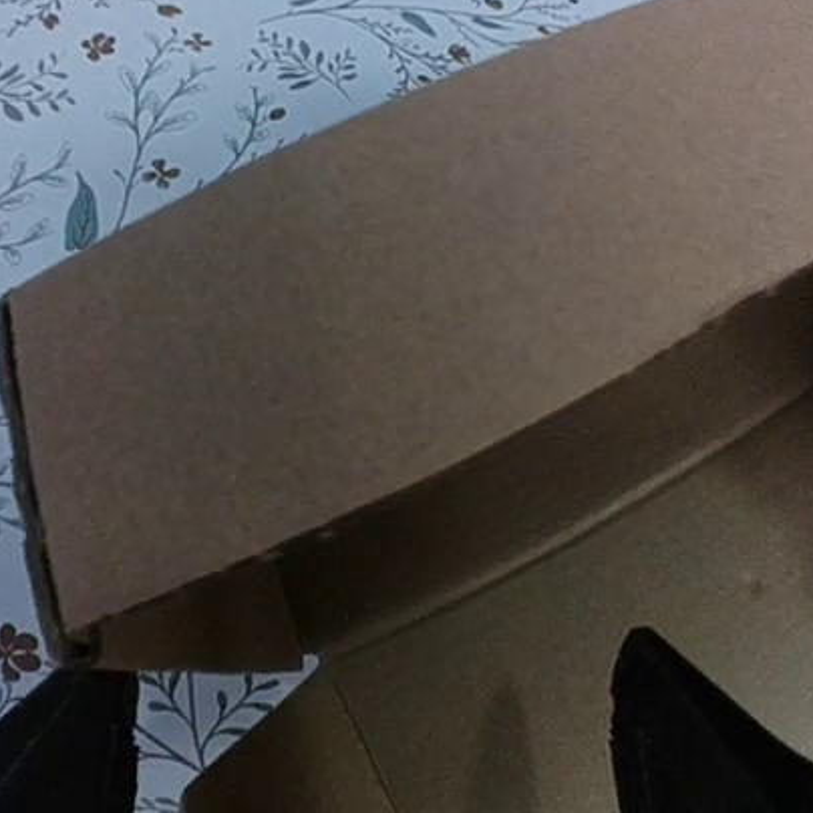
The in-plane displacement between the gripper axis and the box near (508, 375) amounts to 0.5 inches right and 2.1 inches up.
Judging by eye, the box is 2.6 inches from the camera.
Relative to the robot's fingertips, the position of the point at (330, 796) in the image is lower.
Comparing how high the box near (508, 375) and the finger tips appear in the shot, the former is higher.
